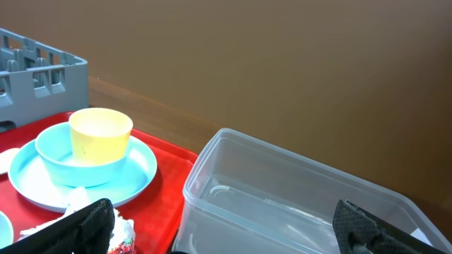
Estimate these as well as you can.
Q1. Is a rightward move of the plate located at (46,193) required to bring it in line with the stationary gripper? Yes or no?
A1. Yes

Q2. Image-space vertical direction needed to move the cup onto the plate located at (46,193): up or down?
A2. Down

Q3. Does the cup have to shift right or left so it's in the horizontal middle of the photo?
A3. Right

